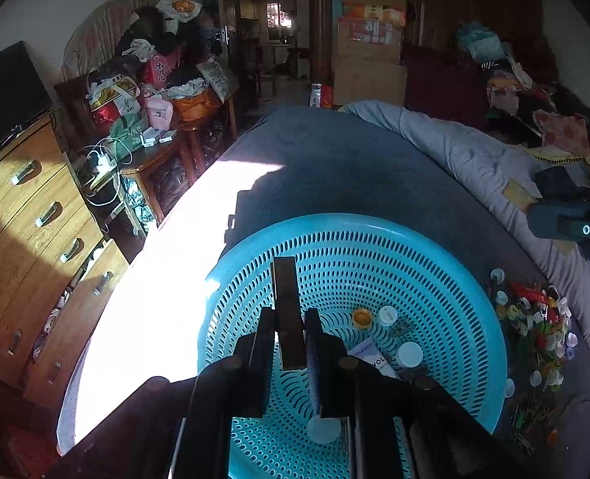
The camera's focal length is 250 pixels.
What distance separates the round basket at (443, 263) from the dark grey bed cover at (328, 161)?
~18.5 in.
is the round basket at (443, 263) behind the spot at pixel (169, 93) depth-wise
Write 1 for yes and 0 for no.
0
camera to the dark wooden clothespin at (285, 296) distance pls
~5.1 in.
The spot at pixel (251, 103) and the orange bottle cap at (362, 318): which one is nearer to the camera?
The orange bottle cap at (362, 318).
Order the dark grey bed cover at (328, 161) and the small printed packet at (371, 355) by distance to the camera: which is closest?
The small printed packet.
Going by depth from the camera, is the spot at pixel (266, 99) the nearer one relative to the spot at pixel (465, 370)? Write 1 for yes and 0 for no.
0
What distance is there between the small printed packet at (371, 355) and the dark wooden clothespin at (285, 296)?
~8.6 in.
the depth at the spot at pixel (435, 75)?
~42.1 in.
